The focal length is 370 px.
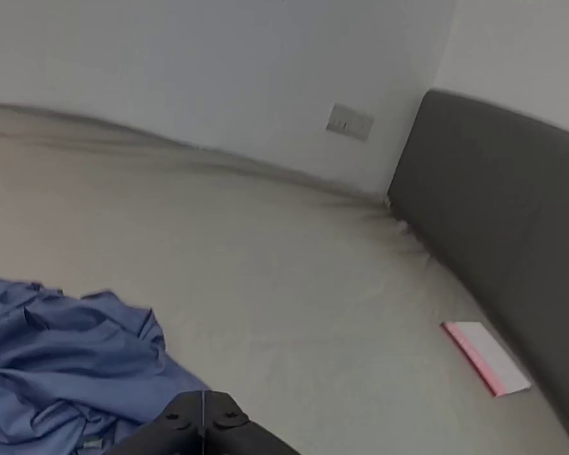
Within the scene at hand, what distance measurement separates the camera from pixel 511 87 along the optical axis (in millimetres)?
976

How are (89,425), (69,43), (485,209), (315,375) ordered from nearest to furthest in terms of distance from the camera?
(89,425) < (315,375) < (485,209) < (69,43)

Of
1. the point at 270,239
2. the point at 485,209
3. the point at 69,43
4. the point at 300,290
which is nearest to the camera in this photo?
the point at 300,290

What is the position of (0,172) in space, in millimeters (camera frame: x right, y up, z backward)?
(-649, 138, -662)

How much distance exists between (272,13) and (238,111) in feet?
1.274

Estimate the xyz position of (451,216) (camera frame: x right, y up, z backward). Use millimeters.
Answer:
(530, 38, -1097)

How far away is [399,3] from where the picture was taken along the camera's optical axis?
1.221 m

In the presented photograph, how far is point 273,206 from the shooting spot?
101.1 centimetres

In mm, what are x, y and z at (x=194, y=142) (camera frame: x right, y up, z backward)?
(-331, 324, -1320)

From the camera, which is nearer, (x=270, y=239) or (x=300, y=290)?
(x=300, y=290)

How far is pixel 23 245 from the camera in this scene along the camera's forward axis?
49.1 cm

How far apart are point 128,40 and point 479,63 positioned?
124.3cm

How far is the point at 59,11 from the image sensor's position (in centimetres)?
99.5

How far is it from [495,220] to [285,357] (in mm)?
744

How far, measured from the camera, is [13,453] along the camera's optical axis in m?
0.206

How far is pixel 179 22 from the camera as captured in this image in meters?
1.119

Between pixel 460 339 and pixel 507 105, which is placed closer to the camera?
pixel 460 339

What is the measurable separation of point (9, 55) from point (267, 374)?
143.5cm

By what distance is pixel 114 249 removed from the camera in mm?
579

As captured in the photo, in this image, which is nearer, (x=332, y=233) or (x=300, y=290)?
(x=300, y=290)

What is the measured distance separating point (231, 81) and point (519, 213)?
1.014 meters

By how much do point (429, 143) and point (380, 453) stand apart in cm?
112.8

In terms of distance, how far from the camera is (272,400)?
424 millimetres
